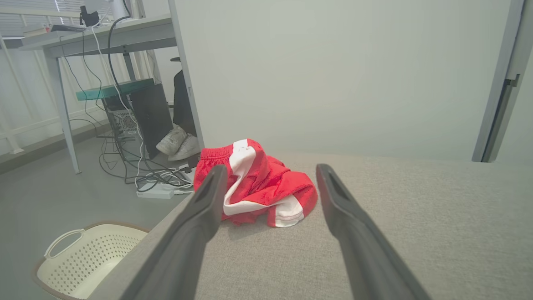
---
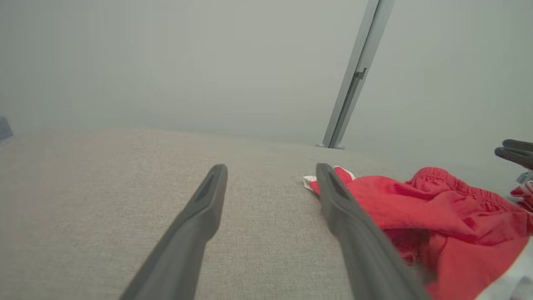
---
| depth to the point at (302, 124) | 73.2cm |
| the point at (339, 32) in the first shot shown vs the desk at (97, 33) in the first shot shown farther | the desk at (97, 33) in the first shot shown |
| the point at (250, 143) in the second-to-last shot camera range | 31.5cm |
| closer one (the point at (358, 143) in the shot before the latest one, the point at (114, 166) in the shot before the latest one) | the point at (358, 143) in the shot before the latest one |
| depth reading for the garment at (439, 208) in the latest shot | 21.7cm |
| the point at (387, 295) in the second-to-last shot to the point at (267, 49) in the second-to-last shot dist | 76.4cm |
